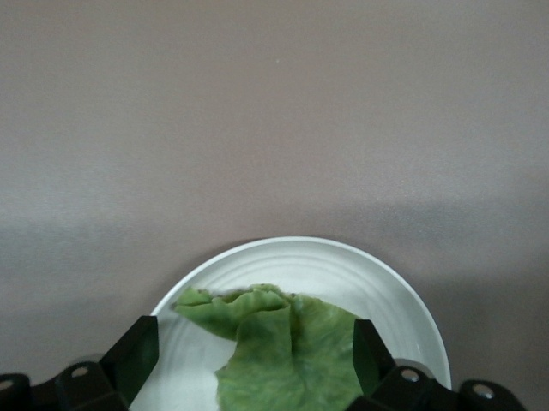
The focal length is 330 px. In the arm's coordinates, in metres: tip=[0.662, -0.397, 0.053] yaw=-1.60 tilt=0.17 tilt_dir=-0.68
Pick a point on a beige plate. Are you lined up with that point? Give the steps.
Beige plate: pixel (300, 257)
Going straight down, the gripper lands at: (253, 314)
Gap right in the picture ≈ 0.030 m
Gap up in the picture ≈ 0.034 m
Picture right, in the arm's axes = (cos(yaw), sin(yaw)) = (cos(-1.60), sin(-1.60)) = (-0.029, -1.000)
Picture up, in the arm's axes = (-sin(yaw), cos(yaw)) = (1.000, -0.029)
Move = gap right × picture right + gap up × picture up = 0.030 × (-0.029, -1.000) + 0.034 × (1.000, -0.029) = (0.033, -0.031) m
Goal = tip + move = (0.662, -0.397) + (0.033, -0.031) = (0.695, -0.428) m
Length of the move = √(0.033² + (-0.031)²) = 0.045 m
Lined up (within 0.02 m)? 0.045 ≥ 0.02, so no
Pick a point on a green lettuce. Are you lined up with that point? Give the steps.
Green lettuce: pixel (283, 351)
Going straight down, the gripper lands at: (253, 314)
Gap right in the picture ≈ 0.018 m
Gap up in the picture ≈ -0.023 m
Picture right, in the arm's axes = (cos(yaw), sin(yaw)) = (cos(-1.60), sin(-1.60)) = (-0.029, -1.000)
Picture up, in the arm's axes = (-sin(yaw), cos(yaw)) = (1.000, -0.029)
Move = gap right × picture right + gap up × picture up = 0.018 × (-0.029, -1.000) + (-0.023) × (1.000, -0.029) = (-0.024, -0.017) m
Goal = tip + move = (0.662, -0.397) + (-0.024, -0.017) = (0.638, -0.414) m
Length of the move = √((-0.024)² + (-0.017)²) = 0.029 m
Lined up (within 0.02 m)? 0.029 ≥ 0.02, so no
